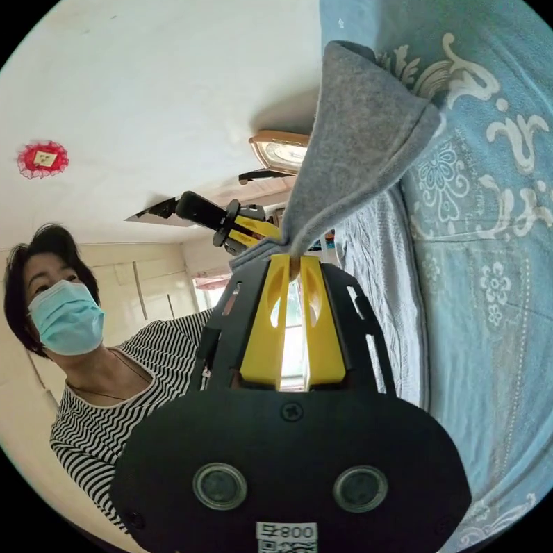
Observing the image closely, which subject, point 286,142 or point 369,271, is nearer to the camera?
point 369,271

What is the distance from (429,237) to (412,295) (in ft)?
0.377

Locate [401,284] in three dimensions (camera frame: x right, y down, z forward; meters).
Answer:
(0.255, 0.020, 0.353)

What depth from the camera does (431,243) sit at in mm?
237

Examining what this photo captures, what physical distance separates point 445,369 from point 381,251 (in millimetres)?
275

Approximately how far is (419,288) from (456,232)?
0.150 meters

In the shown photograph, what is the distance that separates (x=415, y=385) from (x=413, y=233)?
309 mm

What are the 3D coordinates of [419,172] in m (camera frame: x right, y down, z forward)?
(0.212, -0.153, 0.218)

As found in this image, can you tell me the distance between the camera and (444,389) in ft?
0.752

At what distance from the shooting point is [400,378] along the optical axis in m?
0.406

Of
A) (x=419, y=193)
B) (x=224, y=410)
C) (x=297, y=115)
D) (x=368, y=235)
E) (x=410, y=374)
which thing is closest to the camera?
(x=224, y=410)

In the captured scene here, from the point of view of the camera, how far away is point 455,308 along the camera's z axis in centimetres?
19.9

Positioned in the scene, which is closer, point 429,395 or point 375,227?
point 429,395

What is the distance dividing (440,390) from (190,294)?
4.914 meters

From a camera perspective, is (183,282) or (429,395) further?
(183,282)

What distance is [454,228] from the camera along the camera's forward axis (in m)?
0.177

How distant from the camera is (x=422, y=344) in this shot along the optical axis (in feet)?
0.963

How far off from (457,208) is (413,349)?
0.291 m

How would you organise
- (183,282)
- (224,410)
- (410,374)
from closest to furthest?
1. (224,410)
2. (410,374)
3. (183,282)

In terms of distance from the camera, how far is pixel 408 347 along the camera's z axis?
35.8cm

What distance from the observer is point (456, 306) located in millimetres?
197

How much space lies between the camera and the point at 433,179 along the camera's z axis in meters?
0.193

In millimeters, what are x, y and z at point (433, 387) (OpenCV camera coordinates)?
(289, 218, 265)
